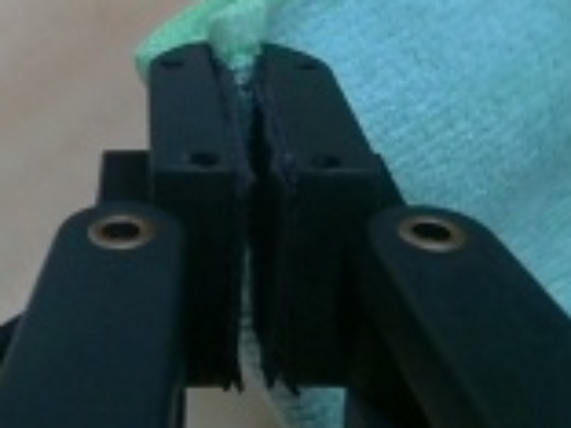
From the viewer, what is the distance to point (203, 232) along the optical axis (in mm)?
82

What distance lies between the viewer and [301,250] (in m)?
0.083

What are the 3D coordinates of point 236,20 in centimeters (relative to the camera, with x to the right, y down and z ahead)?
(-0.7, -2.6, 10.3)

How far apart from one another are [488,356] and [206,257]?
32 millimetres

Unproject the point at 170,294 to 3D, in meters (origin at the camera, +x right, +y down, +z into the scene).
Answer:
(-0.010, 0.007, 0.067)

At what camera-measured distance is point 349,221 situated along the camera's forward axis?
0.267 feet

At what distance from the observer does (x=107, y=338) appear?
0.062m

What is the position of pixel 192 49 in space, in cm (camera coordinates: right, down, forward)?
(-1.2, -2.1, 10.1)

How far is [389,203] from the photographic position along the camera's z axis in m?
0.083

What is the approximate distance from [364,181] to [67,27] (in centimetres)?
17.4

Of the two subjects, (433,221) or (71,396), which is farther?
(433,221)

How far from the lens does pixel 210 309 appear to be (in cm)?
8.5

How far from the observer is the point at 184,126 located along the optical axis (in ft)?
0.280

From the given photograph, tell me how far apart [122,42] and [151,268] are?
0.566 feet

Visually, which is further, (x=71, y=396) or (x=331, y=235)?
(x=331, y=235)

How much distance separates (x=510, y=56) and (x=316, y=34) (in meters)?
0.036

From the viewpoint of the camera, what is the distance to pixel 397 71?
12.1cm

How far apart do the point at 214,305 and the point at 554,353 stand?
3.5cm

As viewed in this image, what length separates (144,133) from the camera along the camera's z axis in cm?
21.3
